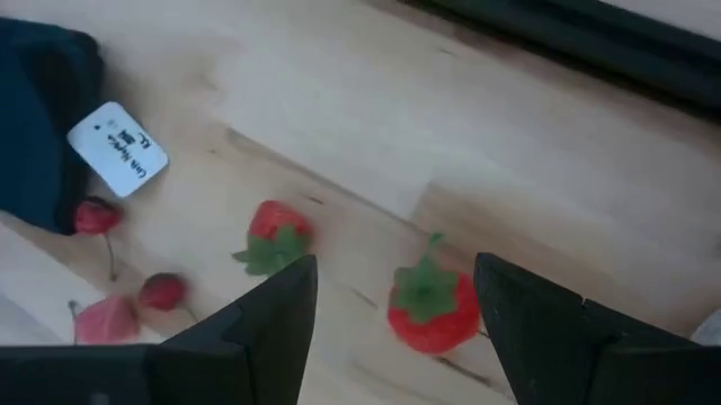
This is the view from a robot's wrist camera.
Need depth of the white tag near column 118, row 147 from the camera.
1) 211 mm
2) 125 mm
1
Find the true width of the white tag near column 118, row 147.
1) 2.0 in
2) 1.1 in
1
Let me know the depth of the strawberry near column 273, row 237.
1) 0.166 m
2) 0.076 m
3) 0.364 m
1
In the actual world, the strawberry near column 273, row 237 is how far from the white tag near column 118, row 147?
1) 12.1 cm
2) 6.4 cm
1
